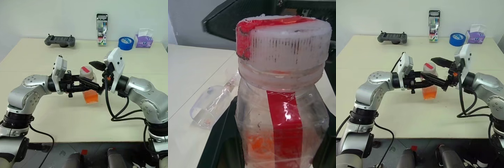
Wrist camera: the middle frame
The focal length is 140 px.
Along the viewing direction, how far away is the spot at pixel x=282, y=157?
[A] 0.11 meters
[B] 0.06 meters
B
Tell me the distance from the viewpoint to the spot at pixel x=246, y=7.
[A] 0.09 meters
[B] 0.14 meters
A
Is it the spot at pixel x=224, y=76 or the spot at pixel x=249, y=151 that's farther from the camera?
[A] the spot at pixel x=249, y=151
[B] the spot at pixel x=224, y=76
B
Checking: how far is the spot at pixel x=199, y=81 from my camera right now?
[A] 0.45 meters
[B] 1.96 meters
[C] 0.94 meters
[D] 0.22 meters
A
